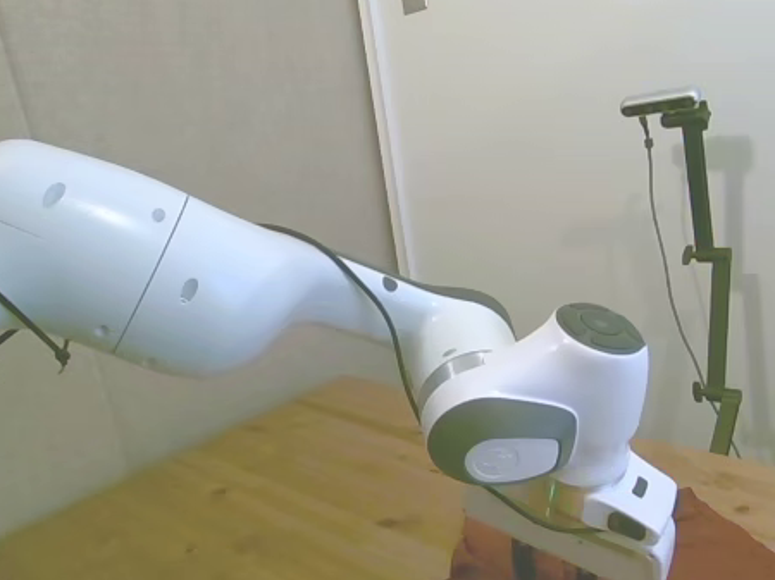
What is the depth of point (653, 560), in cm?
56.0
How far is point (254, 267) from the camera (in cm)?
40.7
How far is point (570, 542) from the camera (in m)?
0.61
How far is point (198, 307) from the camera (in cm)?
38.5
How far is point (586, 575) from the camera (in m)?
0.63
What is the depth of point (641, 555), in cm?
57.2
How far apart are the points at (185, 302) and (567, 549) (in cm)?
41.2
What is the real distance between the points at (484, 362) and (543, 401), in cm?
5.2
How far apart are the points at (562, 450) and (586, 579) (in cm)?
20.6
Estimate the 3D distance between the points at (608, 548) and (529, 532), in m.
0.07
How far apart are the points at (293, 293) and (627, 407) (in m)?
0.26
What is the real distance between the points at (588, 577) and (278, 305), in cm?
40.2
